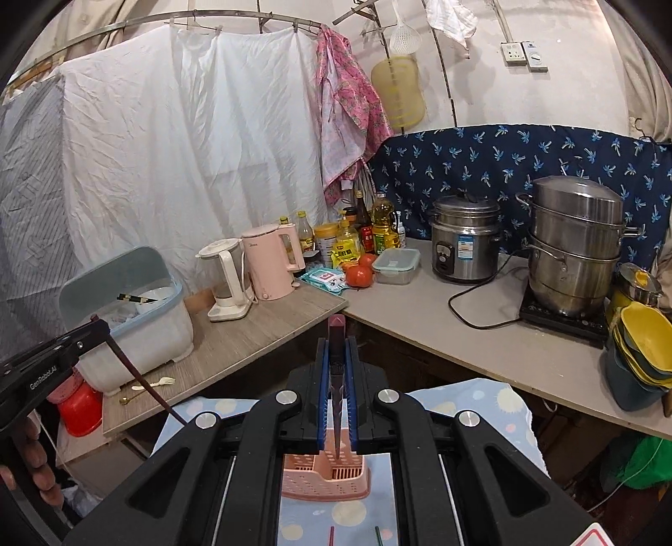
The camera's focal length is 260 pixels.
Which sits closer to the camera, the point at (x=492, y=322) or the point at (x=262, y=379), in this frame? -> The point at (x=492, y=322).
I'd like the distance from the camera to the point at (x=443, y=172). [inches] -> 37.8 inches.
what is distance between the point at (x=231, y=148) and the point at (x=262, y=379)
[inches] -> 35.7 inches.
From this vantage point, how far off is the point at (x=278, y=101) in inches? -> 34.0 inches.
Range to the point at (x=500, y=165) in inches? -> 29.7 inches.
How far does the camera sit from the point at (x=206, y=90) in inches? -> 26.1 inches.
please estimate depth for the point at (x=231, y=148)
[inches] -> 32.1 inches.
